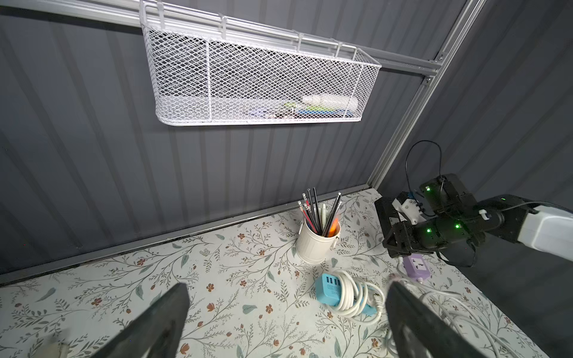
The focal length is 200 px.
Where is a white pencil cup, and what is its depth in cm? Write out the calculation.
Position in the image: (313, 245)
Endpoints: (299, 234), (334, 246)
Size in the image = √((334 − 299)² + (246 − 234)²) = 37 px
Physical size ≈ 9.6 cm
Depth = focal length × physical size ÷ size in the image = 200 × 9.6 ÷ 37 = 51.9 cm
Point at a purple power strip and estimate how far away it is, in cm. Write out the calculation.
Position in the image: (416, 267)
Endpoints: (406, 271), (426, 263)
Size in the image = √((426 − 406)² + (271 − 263)²) = 22 px
Physical size ≈ 6.4 cm
Depth = focal length × physical size ÷ size in the image = 200 × 6.4 ÷ 22 = 58.2 cm
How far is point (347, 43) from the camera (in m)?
0.458
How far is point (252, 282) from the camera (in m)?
0.485
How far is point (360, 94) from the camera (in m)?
0.412
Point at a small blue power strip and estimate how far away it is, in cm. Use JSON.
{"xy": [327, 285], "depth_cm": 44.7}
